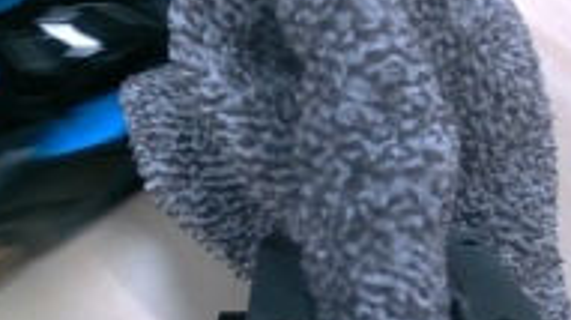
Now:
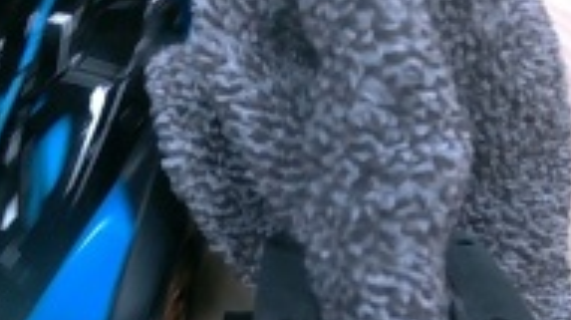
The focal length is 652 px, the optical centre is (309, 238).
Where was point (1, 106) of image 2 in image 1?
moved
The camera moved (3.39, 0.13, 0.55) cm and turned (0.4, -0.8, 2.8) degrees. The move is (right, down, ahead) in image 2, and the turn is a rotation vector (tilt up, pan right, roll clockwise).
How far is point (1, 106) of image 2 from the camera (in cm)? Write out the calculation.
Match in image 1: it moved, so can't triangulate
Depth ≈ 12.0 cm
